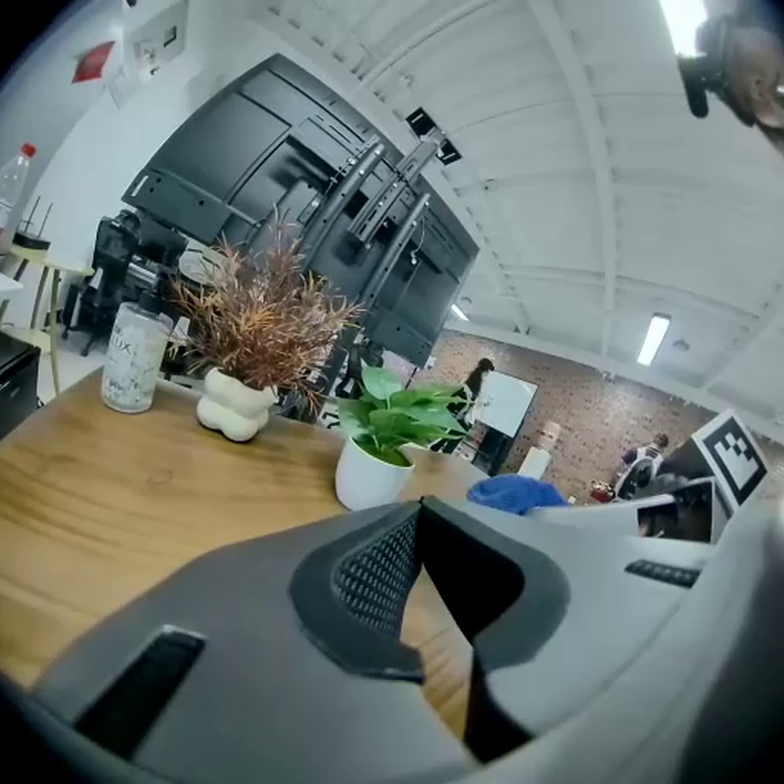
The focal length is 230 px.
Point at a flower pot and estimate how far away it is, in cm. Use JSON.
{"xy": [369, 483], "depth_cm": 26.0}
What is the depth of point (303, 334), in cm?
26.6
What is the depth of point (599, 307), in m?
2.374
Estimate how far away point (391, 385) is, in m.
0.294
